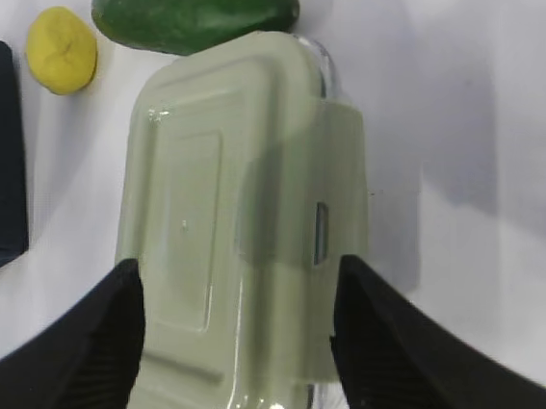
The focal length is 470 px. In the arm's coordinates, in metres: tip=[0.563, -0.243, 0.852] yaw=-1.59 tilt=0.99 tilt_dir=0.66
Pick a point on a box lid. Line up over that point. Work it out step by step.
Box lid: pixel (238, 256)
Spot straight below the gripper: (289, 293)
Gap right in the image ≈ -0.017 m
Gap up in the image ≈ 0.012 m
Image right, in the arm's axes = (cos(yaw), sin(yaw)) = (cos(-1.59), sin(-1.59)) = (-0.019, -1.000)
Image up, in the arm's axes = (-sin(yaw), cos(yaw)) = (1.000, -0.019)
Move = gap right * image right + gap up * image up = -0.017 * (-0.019, -1.000) + 0.012 * (1.000, -0.019) = (0.012, 0.017) m
Target = tip + move = (0.563, -0.243) + (0.012, 0.017) = (0.575, -0.226) m
Distance to move = sqrt(0.012^2 + 0.017^2) = 0.021 m
Already lined up (within 0.02 m)? 0.021 >= 0.02, so no
